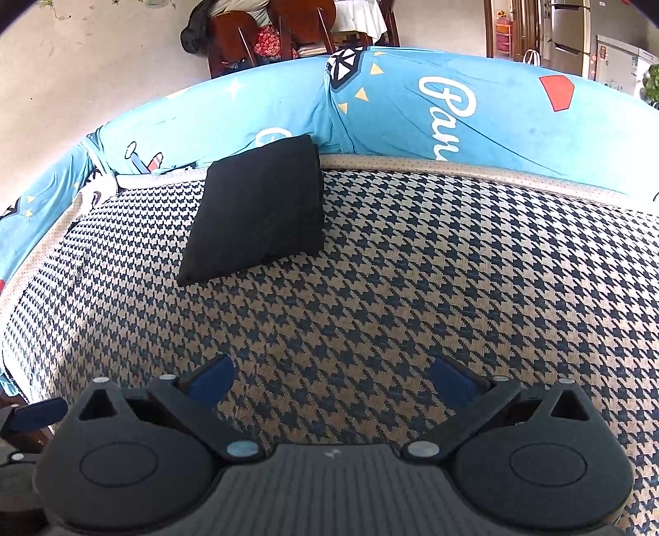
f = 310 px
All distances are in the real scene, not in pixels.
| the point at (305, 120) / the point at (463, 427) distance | 47.9 centimeters. |
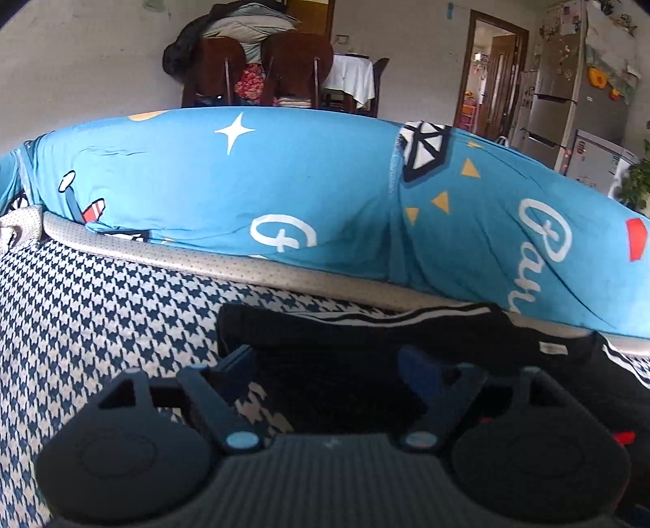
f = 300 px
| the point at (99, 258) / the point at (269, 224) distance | 25.1 centimeters. |
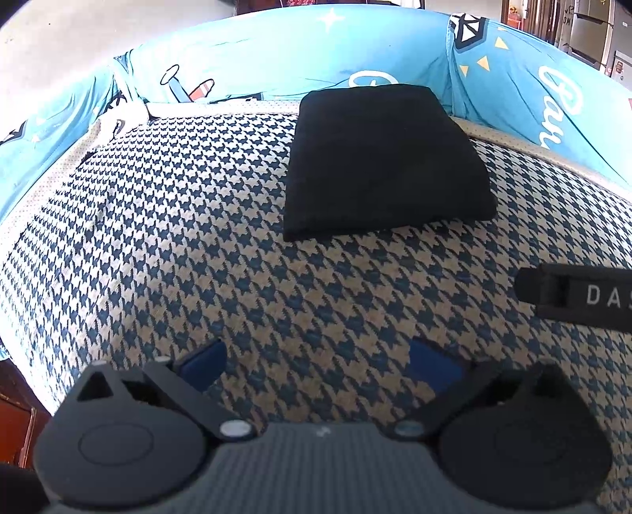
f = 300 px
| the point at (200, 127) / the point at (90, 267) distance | 28.5 centimeters. |
